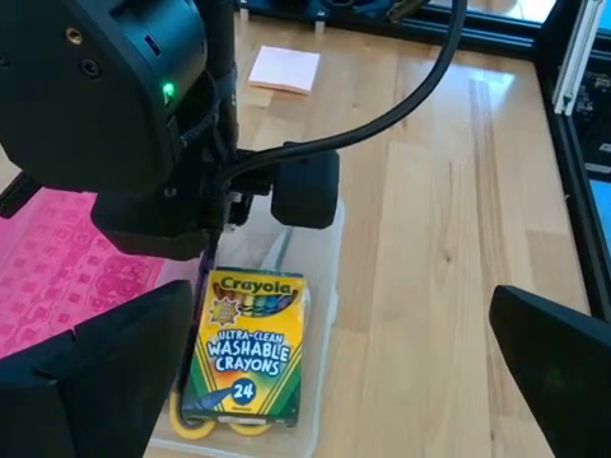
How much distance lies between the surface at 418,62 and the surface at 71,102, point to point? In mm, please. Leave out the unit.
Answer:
511
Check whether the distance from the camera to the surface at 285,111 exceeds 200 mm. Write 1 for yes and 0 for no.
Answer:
1
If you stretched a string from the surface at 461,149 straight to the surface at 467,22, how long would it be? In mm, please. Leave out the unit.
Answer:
253
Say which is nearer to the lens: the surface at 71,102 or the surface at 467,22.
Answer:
surface at 71,102
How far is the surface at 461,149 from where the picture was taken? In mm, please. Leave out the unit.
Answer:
459
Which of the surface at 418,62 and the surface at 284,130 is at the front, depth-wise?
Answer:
surface at 284,130
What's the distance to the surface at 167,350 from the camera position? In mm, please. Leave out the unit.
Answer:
93
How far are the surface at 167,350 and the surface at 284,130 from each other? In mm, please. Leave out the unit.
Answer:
388
